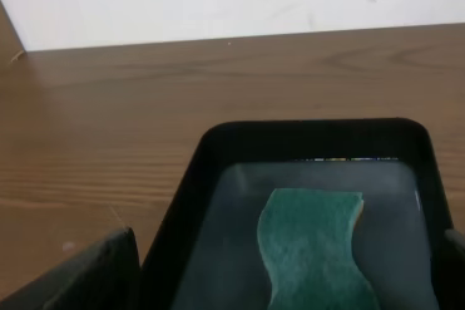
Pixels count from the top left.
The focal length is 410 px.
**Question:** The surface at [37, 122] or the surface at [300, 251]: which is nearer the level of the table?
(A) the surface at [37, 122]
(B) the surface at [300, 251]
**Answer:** (A) the surface at [37, 122]

